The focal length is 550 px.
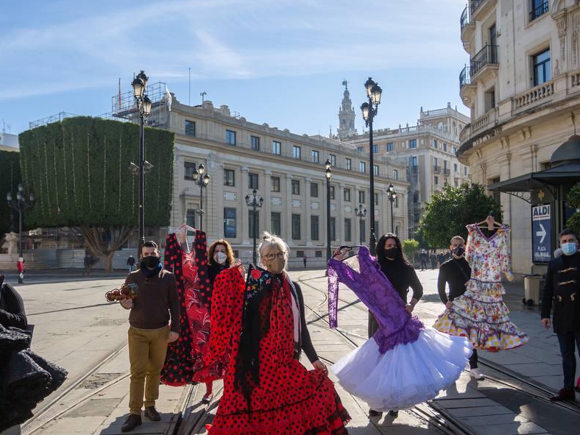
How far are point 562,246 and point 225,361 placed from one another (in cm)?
421

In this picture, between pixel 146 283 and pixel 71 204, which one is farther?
pixel 71 204

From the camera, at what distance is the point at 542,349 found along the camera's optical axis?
29.5 ft

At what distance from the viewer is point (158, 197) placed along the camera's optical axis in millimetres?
46557

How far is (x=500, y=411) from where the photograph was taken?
5.60m

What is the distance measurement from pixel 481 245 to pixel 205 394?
14.3 feet

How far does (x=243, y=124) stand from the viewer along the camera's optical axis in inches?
2344

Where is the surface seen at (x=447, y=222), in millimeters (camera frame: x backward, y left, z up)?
(-24537, -7164, -250)

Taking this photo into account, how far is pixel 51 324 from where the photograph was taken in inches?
535

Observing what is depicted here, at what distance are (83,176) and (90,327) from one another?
32.6 m

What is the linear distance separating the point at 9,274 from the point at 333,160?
41.2 meters

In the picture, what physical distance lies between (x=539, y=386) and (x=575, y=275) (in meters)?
1.62

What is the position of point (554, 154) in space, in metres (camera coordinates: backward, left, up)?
(-15.89, -7.85, 1.87)

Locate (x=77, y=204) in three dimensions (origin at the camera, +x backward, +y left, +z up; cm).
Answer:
(-4300, 1610, 94)

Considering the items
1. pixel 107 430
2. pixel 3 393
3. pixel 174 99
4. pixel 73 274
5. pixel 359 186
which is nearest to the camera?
pixel 3 393

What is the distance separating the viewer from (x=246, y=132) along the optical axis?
60041 mm

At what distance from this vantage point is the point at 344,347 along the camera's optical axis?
9691 mm

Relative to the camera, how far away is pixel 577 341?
19.5 feet

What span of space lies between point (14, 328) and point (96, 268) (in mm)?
48669

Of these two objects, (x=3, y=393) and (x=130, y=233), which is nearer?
(x=3, y=393)

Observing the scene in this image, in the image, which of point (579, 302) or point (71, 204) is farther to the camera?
point (71, 204)

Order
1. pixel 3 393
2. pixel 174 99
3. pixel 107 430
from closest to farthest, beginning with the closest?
pixel 3 393 → pixel 107 430 → pixel 174 99

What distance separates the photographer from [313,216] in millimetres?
67170
